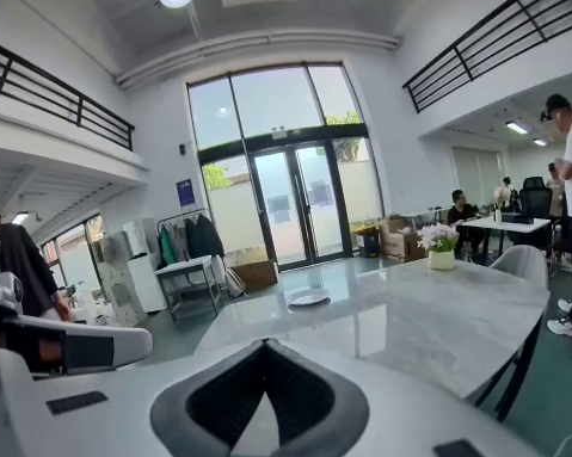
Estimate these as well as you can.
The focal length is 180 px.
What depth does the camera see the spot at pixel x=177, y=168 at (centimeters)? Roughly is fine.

About 286 cm.

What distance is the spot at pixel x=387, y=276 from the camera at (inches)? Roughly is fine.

About 29 in.

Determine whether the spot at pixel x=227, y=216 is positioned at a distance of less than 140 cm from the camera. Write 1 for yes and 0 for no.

0

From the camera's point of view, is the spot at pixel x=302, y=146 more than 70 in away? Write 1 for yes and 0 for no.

1

